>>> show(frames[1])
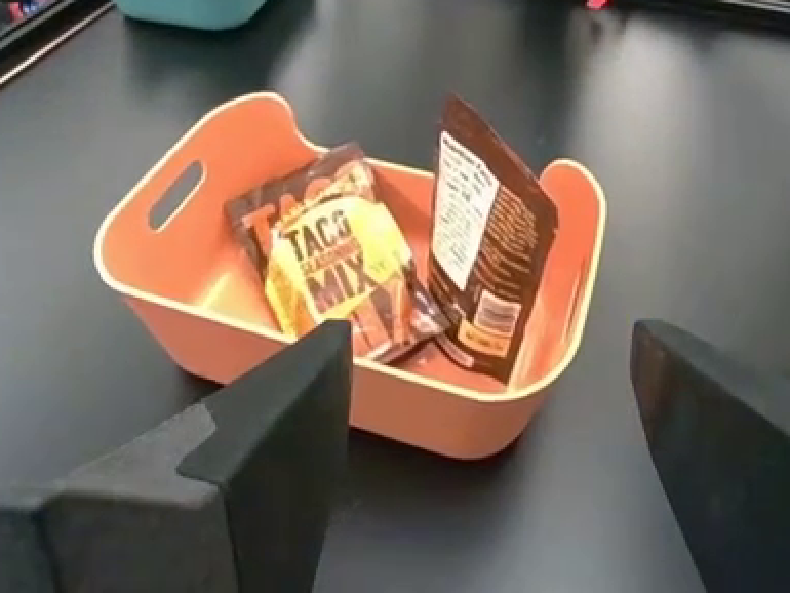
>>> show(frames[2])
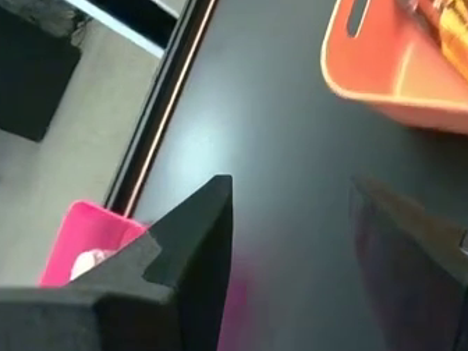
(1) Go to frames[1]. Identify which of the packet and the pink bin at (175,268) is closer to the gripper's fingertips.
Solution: the packet
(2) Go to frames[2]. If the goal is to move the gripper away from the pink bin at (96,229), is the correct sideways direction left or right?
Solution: right
